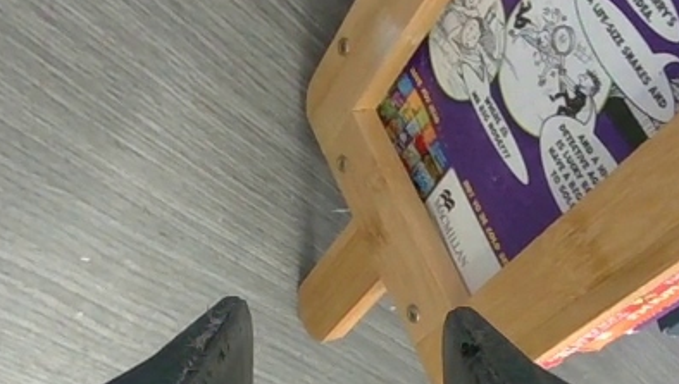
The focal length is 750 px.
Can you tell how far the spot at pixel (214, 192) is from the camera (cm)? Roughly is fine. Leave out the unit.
32
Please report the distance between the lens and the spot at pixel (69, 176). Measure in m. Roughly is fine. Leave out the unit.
0.28
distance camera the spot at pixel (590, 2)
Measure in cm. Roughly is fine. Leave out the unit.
21
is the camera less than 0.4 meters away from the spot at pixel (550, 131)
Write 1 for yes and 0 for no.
1
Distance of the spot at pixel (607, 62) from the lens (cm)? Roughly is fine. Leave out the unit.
21
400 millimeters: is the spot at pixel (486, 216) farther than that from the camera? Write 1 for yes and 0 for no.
0
